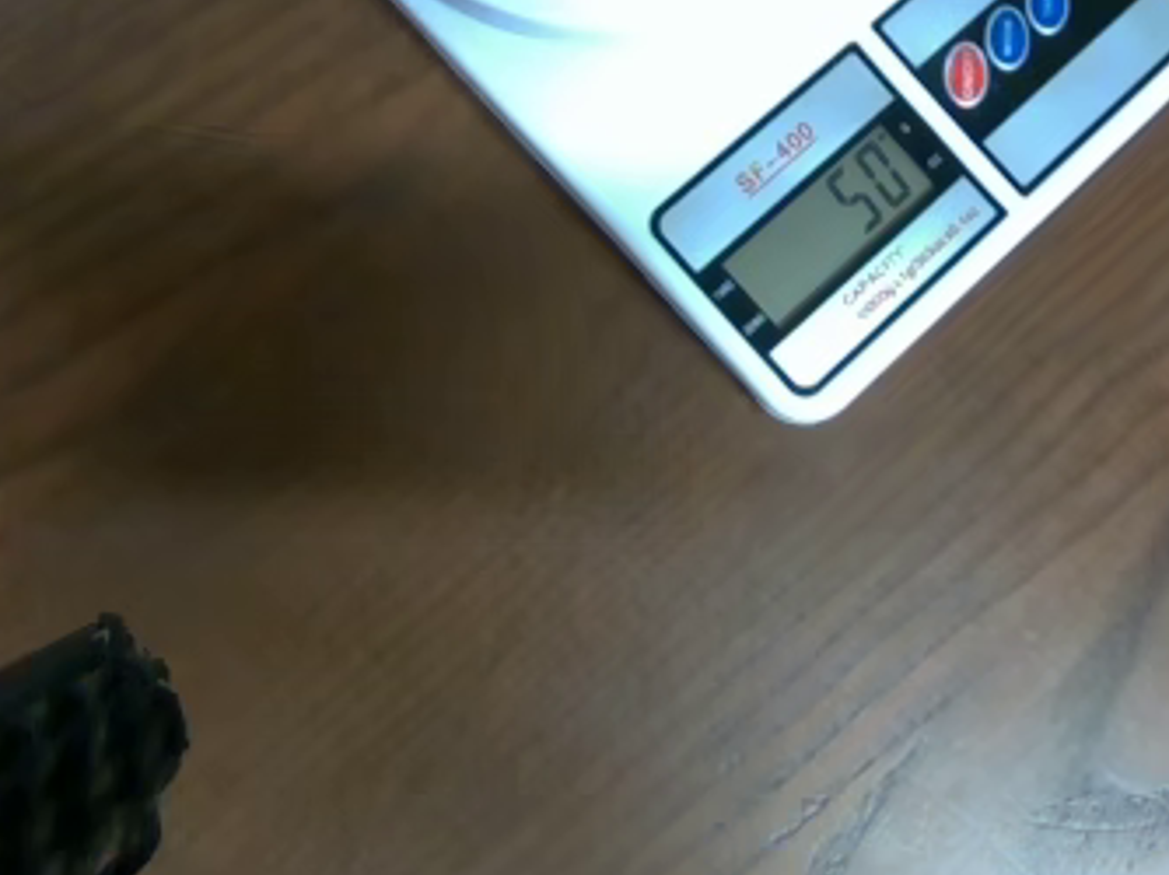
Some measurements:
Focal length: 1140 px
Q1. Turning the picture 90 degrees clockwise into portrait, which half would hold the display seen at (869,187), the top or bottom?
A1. bottom

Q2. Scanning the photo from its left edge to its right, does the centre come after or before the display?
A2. before

